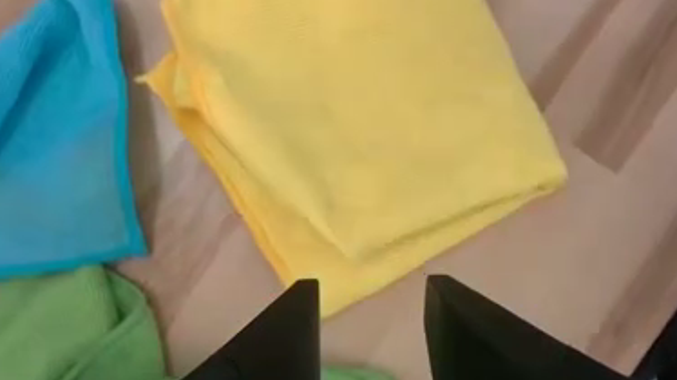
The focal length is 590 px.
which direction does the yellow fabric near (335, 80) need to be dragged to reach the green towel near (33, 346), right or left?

Left.

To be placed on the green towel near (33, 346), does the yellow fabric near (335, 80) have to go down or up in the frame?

Down.

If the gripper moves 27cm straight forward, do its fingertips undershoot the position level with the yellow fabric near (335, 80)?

No.

